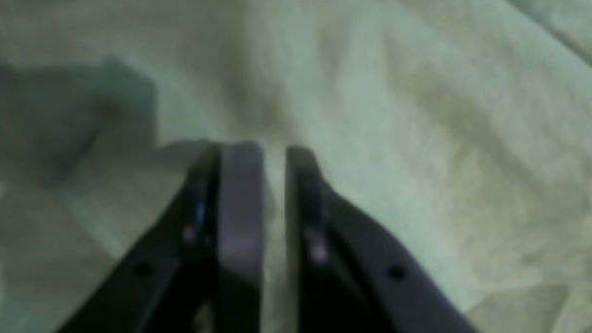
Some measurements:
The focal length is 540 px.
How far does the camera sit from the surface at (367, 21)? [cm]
About 14 centimetres
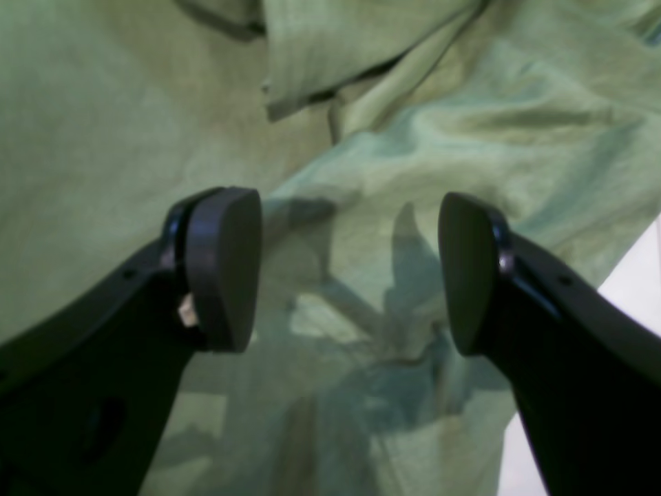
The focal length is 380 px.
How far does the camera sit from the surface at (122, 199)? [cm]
About 16 centimetres
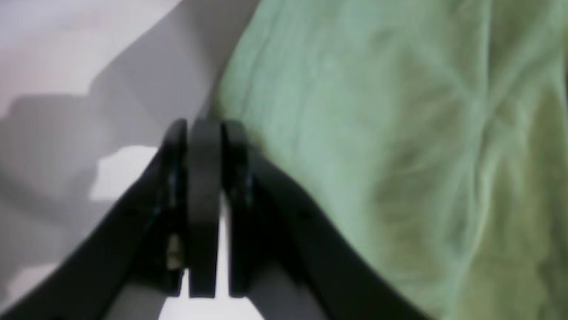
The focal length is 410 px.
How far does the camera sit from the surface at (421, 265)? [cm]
About 24 centimetres
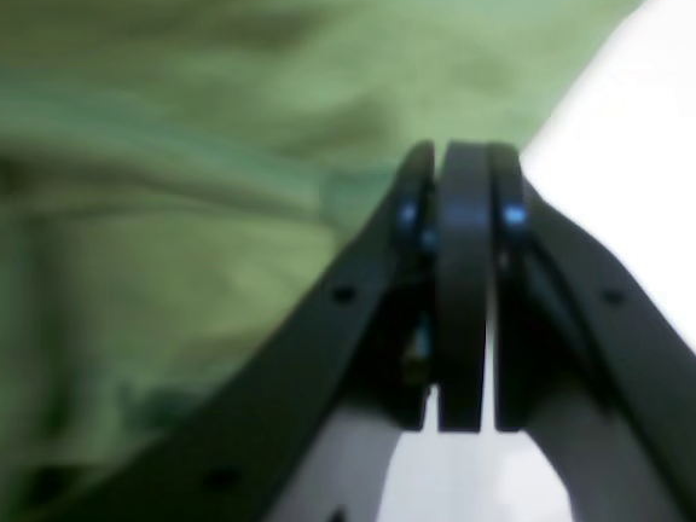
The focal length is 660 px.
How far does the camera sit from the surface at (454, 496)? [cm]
About 23 centimetres
